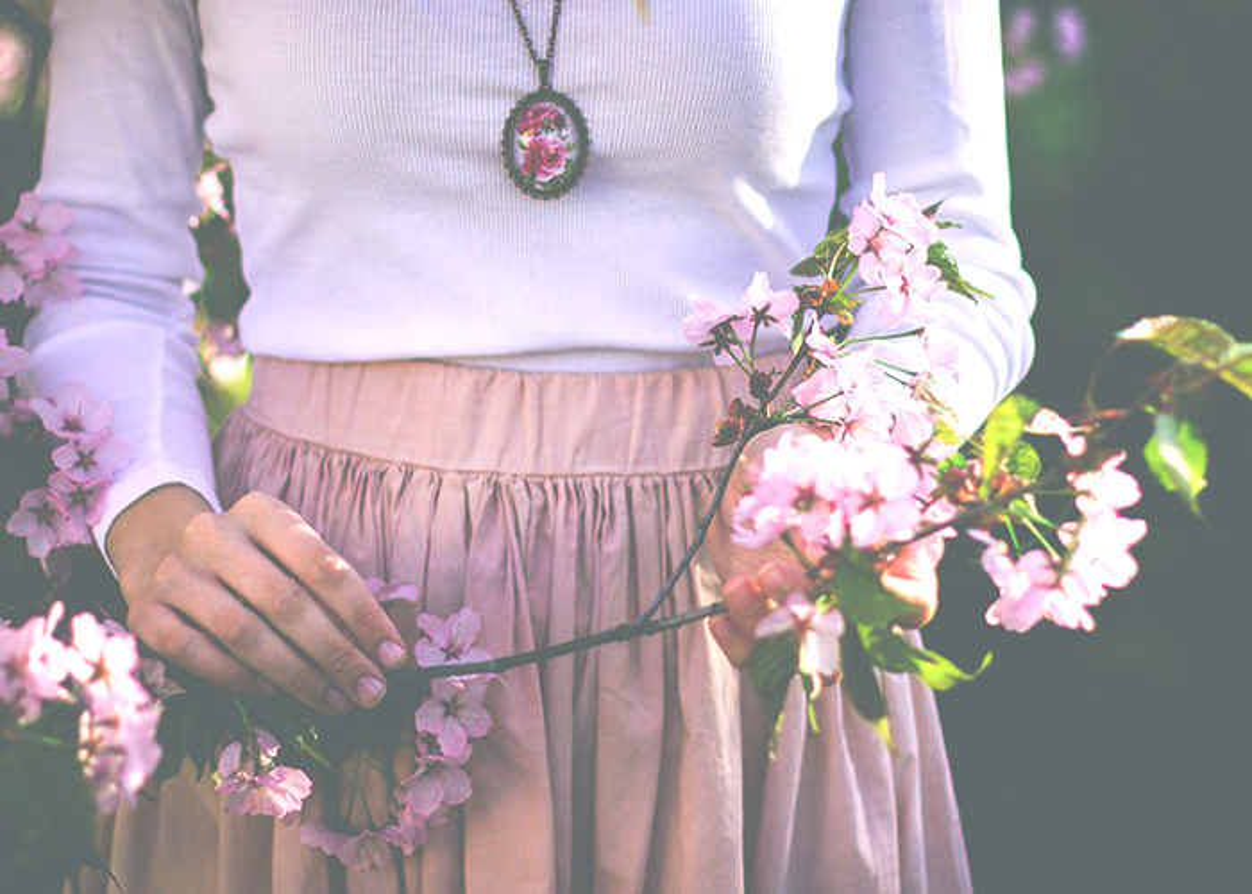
measured depth of the skirt waistband: 0.470 m
measured depth of the spot at pixel column 36, row 530: 0.453 m
measured depth of the pink floral pendant located at column 546, row 143: 0.451 m
measured depth of the cherry blossom branch located at column 562, row 646: 0.374 m
measured depth of the spot at pixel column 335, row 453: 0.490 m
measured depth of the spot at pixel column 530, row 460: 0.467 m
range to the spot at pixel column 133, row 136: 0.504 m
